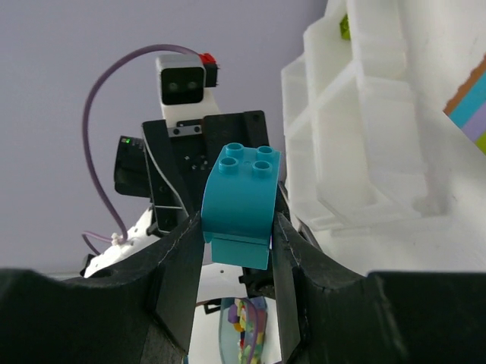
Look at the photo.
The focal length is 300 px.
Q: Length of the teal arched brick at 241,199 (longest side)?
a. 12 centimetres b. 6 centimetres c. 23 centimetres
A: b
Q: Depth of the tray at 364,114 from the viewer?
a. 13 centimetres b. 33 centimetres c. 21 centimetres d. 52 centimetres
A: b
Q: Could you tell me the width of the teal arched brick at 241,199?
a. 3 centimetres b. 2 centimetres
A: a
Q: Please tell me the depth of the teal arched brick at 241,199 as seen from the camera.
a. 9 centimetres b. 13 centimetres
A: b
